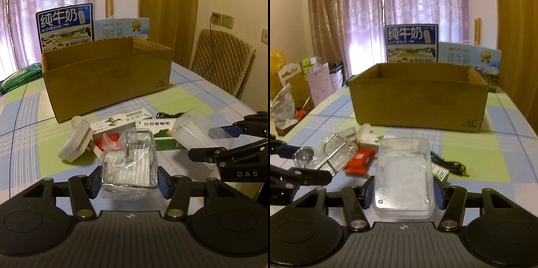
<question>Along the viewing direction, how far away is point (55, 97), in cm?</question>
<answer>29 centimeters or so.</answer>
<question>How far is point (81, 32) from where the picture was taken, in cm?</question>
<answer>Approximately 49 centimeters.</answer>
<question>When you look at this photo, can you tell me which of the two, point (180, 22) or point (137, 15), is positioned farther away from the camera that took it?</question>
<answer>Point (180, 22) is farther.</answer>
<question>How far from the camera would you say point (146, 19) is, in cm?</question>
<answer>57 centimeters or so.</answer>
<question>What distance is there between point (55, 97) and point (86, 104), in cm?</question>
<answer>I'd say 8 centimeters.</answer>
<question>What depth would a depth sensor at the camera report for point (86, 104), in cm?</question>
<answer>Point (86, 104) sits about 34 centimeters away.</answer>
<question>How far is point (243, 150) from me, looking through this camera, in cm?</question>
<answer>Around 12 centimeters.</answer>
